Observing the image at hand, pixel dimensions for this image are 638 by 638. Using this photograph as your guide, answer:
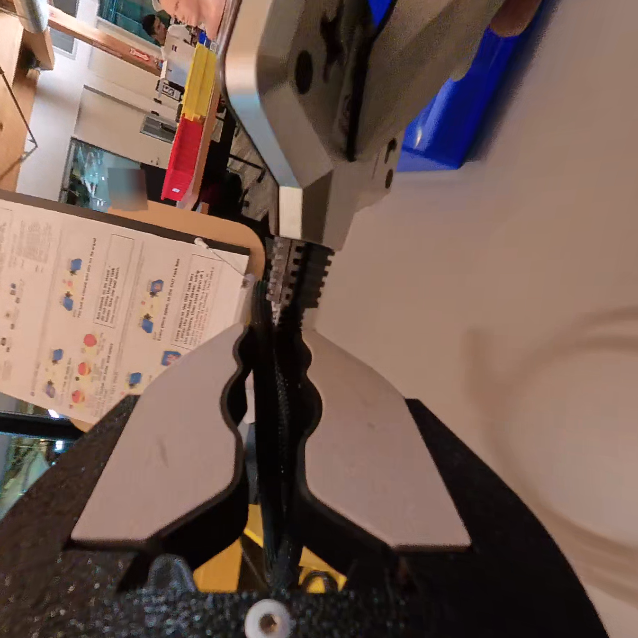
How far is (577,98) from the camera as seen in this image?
0.952 feet

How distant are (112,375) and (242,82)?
20.50 inches

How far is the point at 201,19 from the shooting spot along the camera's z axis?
210.1cm

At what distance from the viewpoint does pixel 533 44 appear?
33.4cm

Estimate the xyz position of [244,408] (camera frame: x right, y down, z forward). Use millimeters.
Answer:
(-22, 26, 105)

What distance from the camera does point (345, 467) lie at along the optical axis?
0.074 m

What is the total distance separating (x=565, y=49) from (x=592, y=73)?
1.48 inches

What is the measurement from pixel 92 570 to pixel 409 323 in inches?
13.20

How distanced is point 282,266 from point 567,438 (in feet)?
0.651

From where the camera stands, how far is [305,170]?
4.17 inches

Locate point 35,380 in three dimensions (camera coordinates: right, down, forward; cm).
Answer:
(-42.2, 9.2, 50.9)

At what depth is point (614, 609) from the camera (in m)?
0.185

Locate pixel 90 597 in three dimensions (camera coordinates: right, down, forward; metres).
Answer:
(-0.033, 0.040, 0.047)

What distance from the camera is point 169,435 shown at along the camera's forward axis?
7.6cm

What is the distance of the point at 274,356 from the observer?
4.93 inches

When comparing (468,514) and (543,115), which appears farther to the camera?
(543,115)

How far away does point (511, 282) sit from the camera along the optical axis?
0.947 ft

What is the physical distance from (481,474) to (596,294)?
0.209 metres

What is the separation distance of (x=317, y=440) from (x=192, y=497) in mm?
28
